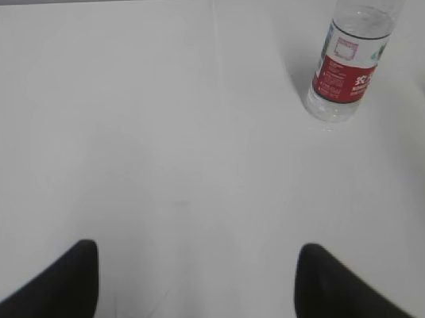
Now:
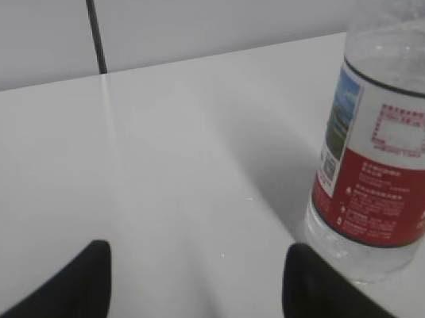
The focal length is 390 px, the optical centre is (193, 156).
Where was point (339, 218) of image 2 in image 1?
[319, 87]
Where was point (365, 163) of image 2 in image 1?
[331, 61]
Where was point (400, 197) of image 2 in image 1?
[342, 78]
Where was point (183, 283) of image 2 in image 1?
[245, 109]
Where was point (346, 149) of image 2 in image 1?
[325, 55]
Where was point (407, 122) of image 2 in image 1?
[346, 45]
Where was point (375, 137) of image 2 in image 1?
[335, 50]
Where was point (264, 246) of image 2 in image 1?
[286, 101]
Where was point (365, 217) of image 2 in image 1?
[329, 86]
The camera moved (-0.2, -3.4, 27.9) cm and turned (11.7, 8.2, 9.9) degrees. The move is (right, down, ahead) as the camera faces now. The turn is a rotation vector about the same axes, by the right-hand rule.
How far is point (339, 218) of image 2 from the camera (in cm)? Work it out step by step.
In image 1: (319, 87)
Lens distortion: small
With the camera's turn undone = (319, 87) rotated by (-11.7, -8.2, -9.9) degrees = (252, 153)
Shift in x = 252 - 339 = -87 px
Pixels from centre = 252 - 193 = 59 px
Depth = (focal length * move right - pixels from centre * move ahead) / shift = (390 * (-0.2) - 59 * 27.9) / (-87) = (-78 - 1646.1) / (-87) = -1724.1 / (-87) = 19.8 cm
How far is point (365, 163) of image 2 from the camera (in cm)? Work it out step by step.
In image 1: (331, 61)
Lens distortion: small
With the camera's turn undone = (331, 61) rotated by (-11.7, -8.2, -9.9) degrees = (257, 128)
Shift in x = 257 - 365 = -108 px
Pixels from centre = 257 - 193 = 64 px
Depth = (focal length * move right - pixels from centre * move ahead) / shift = (390 * (-0.2) - 64 * 27.9) / (-108) = (-78 - 1785.6) / (-108) = -1863.6 / (-108) = 17.3 cm
